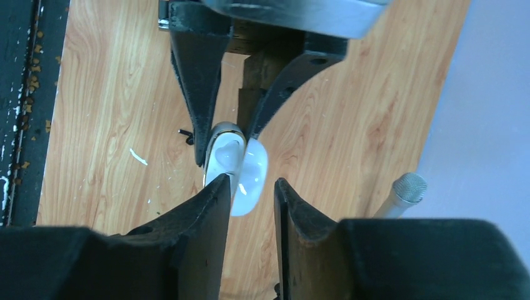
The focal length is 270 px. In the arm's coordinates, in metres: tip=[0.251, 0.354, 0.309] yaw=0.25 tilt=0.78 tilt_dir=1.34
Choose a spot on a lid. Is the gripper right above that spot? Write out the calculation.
Lid: pixel (250, 180)
Where the gripper would land: (239, 171)
Error right in the picture ≈ 0.005 m
Error up in the picture ≈ -0.004 m
Picture right, in the arm's axes = (cos(yaw), sin(yaw)) = (cos(0.25), sin(0.25)) = (0.969, 0.247)
Picture up, in the arm's axes = (-sin(yaw), cos(yaw)) = (-0.247, 0.969)
Move = error right · picture right + error up · picture up = 0.005 · (0.969, 0.247) + (-0.004) · (-0.247, 0.969) = (0.006, -0.003) m
New position = tip + move = (0.251, 0.354) + (0.006, -0.003) = (0.257, 0.351) m
Distance to move = √(0.006² + (-0.003)²) = 0.007 m
Lined up (within 0.02 m)? 0.007 < 0.02, so yes
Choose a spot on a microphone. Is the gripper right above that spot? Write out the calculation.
Microphone: pixel (406, 187)
Where the gripper would land: (239, 171)
Error right in the picture ≈ 0.323 m
Error up in the picture ≈ -0.100 m
Picture right, in the arm's axes = (cos(yaw), sin(yaw)) = (cos(0.25), sin(0.25)) = (0.969, 0.247)
Picture up, in the arm's axes = (-sin(yaw), cos(yaw)) = (-0.247, 0.969)
Move = error right · picture right + error up · picture up = 0.323 · (0.969, 0.247) + (-0.100) · (-0.247, 0.969) = (0.338, -0.017) m
New position = tip + move = (0.251, 0.354) + (0.338, -0.017) = (0.589, 0.337) m
Distance to move = √(0.338² + (-0.017)²) = 0.338 m
Lined up (within 0.02 m)? 0.338 ≥ 0.02, so no
